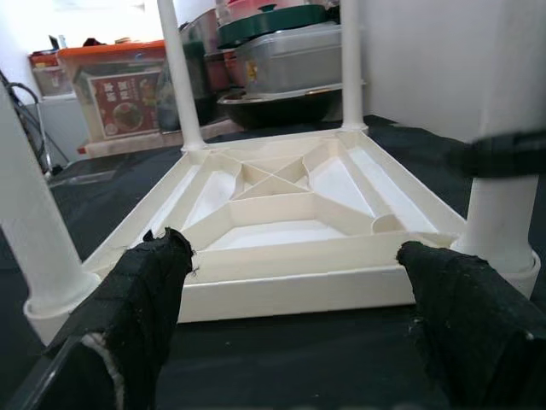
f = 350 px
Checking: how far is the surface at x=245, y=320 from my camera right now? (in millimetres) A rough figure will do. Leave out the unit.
243

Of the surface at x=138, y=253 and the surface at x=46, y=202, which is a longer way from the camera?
surface at x=46, y=202

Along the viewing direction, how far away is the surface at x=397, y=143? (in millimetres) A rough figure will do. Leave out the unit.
589

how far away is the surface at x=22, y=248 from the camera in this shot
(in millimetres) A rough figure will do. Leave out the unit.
202

